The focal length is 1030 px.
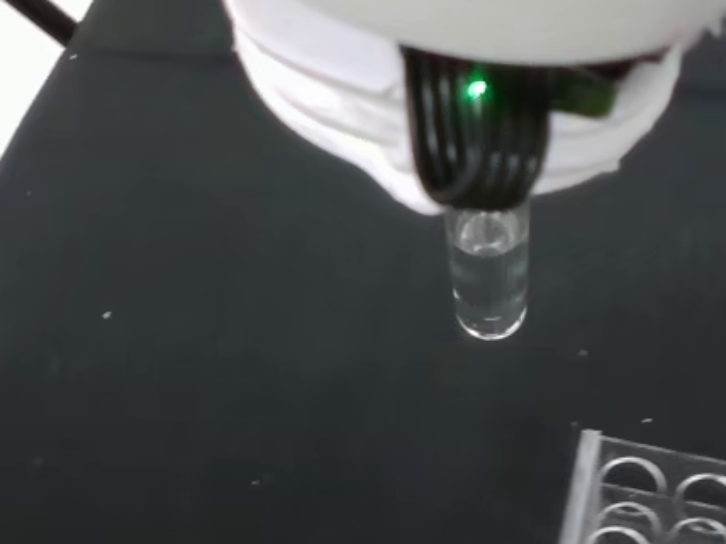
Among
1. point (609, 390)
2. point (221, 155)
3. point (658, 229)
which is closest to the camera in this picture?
point (609, 390)

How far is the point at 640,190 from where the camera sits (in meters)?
0.491

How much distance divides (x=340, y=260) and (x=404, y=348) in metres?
0.061

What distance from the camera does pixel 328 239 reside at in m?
0.506

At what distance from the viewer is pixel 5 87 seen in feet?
5.663

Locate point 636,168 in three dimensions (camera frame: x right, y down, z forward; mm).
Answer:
(129, -49, 499)

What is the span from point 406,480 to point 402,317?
0.080 m

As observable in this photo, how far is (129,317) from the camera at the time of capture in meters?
0.498

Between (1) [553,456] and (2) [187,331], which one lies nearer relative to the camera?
(1) [553,456]

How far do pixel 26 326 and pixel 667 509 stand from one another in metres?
0.309

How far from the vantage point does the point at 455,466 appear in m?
0.426

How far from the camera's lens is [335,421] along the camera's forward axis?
17.60 inches

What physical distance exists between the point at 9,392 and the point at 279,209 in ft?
0.518

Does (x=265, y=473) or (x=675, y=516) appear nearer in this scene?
(x=675, y=516)

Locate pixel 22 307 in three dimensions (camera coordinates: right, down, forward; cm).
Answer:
(-17.0, 1.8, 51.3)

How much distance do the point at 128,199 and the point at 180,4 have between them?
0.149 meters

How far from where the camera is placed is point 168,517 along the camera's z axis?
43.3 cm

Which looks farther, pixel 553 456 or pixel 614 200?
pixel 614 200

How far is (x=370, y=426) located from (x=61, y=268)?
0.189 meters

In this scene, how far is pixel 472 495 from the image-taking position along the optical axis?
41.7 centimetres

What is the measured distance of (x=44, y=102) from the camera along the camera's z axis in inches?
23.59

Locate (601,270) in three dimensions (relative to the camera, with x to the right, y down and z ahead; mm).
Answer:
(106, -1, 470)

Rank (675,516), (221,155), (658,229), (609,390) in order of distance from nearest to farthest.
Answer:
(675,516) → (609,390) → (658,229) → (221,155)
